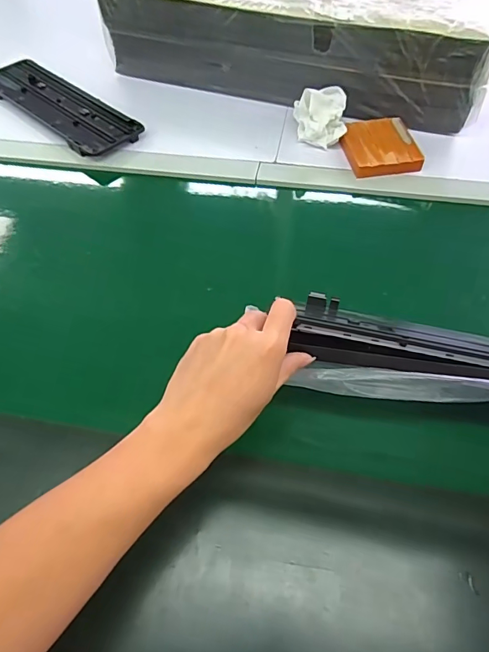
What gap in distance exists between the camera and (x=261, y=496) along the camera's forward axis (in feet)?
1.244

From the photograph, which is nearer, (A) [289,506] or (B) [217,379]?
(B) [217,379]

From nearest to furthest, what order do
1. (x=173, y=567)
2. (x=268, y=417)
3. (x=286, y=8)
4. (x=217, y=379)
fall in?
(x=217, y=379) → (x=173, y=567) → (x=268, y=417) → (x=286, y=8)

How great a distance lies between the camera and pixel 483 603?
1.060 feet

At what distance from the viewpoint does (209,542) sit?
363mm

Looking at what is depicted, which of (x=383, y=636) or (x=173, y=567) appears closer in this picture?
(x=383, y=636)

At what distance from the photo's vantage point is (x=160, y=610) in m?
0.335

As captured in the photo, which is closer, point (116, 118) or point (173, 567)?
point (173, 567)

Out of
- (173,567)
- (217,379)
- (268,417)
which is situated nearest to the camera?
(217,379)

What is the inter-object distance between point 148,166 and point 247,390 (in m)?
0.474

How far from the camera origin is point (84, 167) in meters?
0.689

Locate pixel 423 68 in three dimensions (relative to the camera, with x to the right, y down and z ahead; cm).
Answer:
(25.5, -36.6, 63.0)

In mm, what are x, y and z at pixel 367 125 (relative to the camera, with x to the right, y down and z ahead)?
(186, -302, 668)

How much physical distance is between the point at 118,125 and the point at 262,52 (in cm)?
25.5

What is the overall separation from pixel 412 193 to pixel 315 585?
0.537 meters

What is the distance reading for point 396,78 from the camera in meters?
0.657

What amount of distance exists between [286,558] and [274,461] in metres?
0.079

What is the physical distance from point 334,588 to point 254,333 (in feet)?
0.691

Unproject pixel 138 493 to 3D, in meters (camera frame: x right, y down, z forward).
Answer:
(-0.072, 0.113, 0.293)

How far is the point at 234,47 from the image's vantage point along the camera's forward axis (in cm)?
70.7

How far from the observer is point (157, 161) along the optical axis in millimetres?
677

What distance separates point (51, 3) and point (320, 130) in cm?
105.2

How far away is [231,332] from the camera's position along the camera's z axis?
0.322 meters
